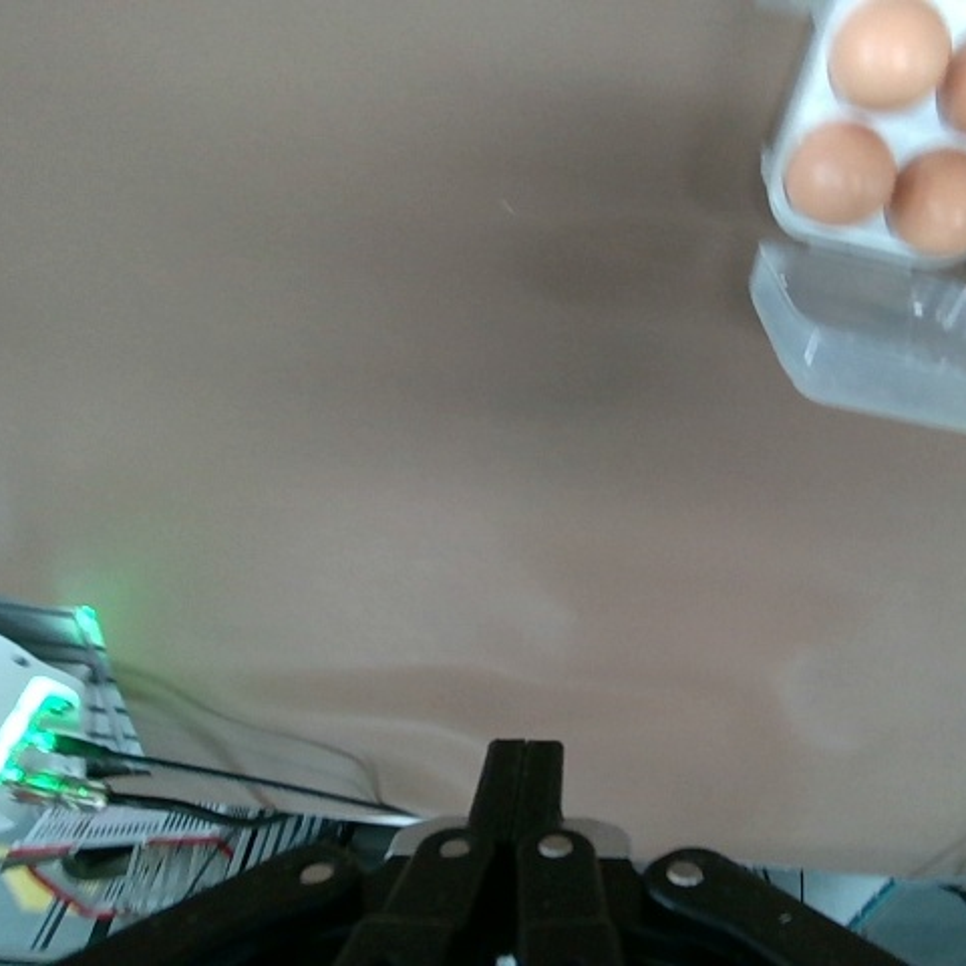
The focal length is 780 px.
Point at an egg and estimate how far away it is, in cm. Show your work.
Position in the image: (892, 49)
Endpoints: (828, 55), (950, 55)
Size in pixels = 950 - 828 = 122 px
True size ~ 4.4 cm
Depth = focal length * true size / size in pixels = 780 * 4.4 / 122 = 28.1 cm
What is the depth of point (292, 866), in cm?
11.0
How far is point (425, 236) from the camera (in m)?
0.37
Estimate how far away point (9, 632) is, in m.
0.56
